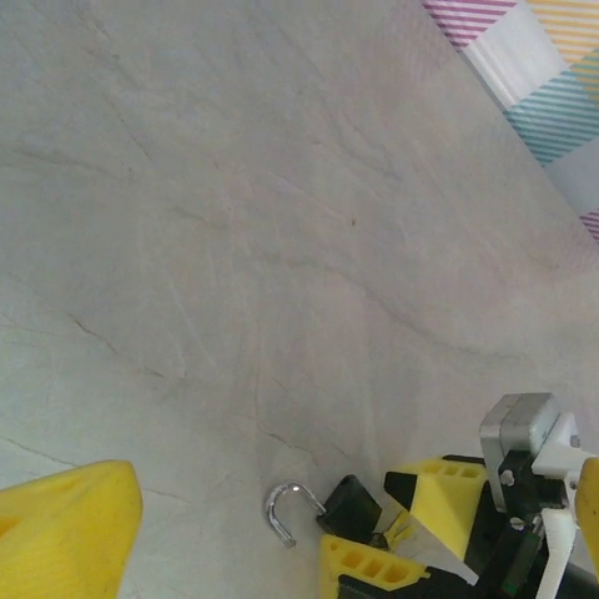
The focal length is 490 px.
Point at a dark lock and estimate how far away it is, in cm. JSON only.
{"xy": [351, 517], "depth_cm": 26.2}
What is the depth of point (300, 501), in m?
0.26
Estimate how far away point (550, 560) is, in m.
0.19
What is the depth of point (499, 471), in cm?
19.2
